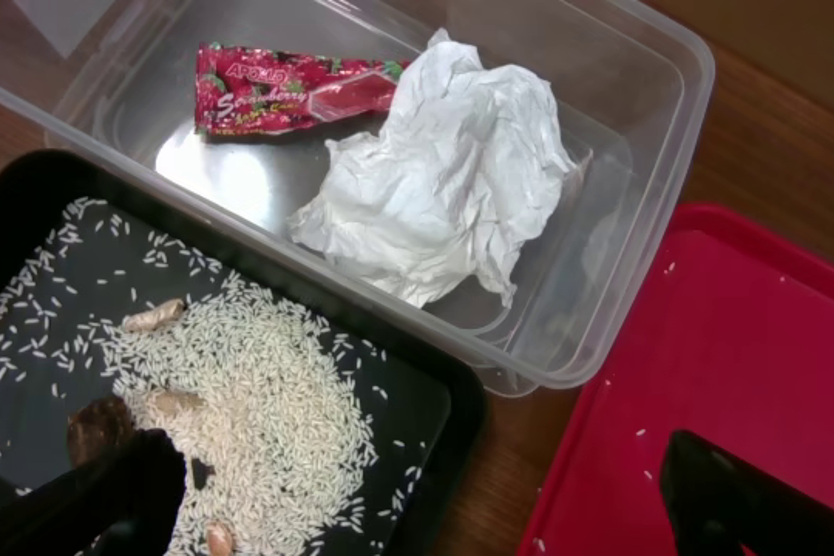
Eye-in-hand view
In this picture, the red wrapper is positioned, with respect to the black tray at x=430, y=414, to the left.
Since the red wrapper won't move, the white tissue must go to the left in the image to meet it.
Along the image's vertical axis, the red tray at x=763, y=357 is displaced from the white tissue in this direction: down.
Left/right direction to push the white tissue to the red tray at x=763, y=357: right.
